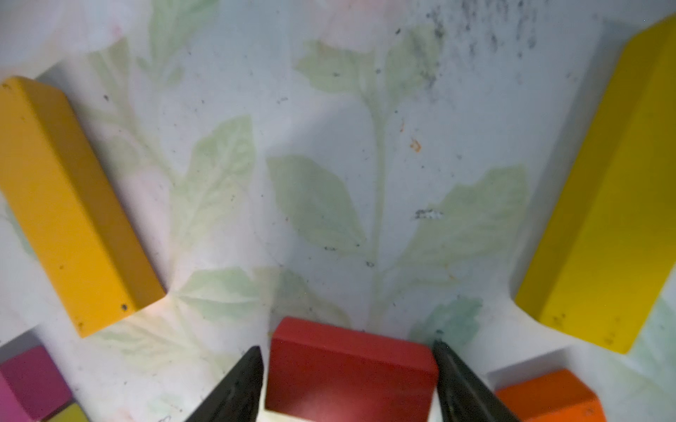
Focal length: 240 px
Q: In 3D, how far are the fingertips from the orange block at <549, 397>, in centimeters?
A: 7.2
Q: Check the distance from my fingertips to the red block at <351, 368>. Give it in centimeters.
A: 1.2
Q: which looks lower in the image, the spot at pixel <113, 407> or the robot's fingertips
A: the spot at pixel <113, 407>
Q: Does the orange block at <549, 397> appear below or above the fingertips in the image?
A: below
